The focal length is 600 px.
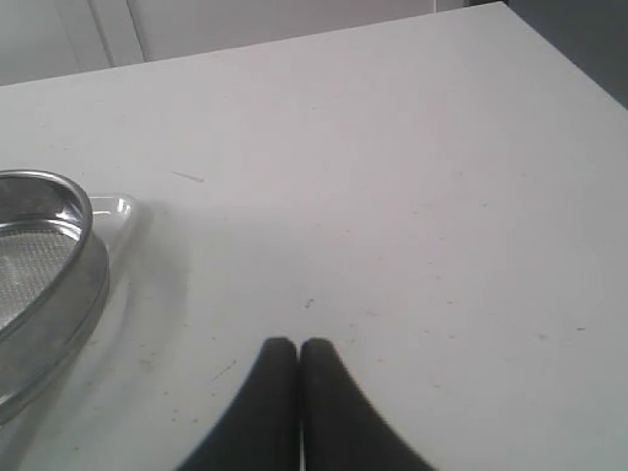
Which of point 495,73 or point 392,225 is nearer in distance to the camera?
point 392,225

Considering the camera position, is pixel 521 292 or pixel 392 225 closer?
pixel 521 292

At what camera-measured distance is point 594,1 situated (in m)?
0.656

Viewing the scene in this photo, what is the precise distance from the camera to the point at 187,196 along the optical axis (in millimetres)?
465

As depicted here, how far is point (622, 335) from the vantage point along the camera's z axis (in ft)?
1.032

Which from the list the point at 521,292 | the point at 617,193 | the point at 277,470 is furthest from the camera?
the point at 617,193

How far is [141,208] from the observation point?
1.505 feet

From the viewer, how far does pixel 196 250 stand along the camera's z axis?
0.410 m

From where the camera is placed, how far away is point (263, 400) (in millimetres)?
91

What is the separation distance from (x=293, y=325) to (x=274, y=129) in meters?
0.236

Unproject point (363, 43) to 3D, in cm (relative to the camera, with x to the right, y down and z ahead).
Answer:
(5.3, -20.8, 65.8)

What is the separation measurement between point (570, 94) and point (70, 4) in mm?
764

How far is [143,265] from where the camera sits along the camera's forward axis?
1.325ft

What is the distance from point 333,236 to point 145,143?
0.231 meters

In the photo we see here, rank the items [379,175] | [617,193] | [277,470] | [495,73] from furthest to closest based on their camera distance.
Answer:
[495,73] → [379,175] → [617,193] → [277,470]

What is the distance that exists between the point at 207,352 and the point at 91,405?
6.5 centimetres

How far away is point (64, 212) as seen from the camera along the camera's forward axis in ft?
1.323

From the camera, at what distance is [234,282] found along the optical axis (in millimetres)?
380

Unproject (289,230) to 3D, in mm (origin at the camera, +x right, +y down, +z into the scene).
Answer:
(-17, -3, 415)

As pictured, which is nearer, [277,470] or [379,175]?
[277,470]

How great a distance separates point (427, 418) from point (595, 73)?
51.7 centimetres

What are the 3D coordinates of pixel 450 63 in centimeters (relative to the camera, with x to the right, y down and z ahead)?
(13.1, -16.6, 59.1)

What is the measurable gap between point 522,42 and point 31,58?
0.773 m
